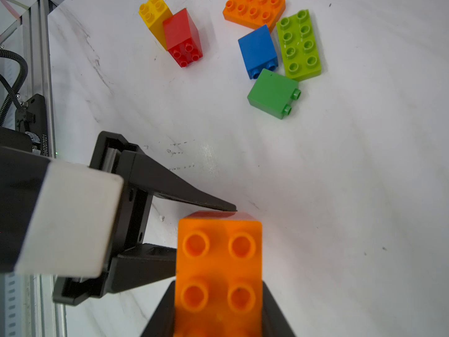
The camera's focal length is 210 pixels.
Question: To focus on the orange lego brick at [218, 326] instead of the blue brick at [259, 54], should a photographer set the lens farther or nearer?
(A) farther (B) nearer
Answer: B

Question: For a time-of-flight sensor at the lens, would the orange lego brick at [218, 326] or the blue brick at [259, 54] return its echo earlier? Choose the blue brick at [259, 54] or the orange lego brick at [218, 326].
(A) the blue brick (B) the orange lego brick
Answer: B

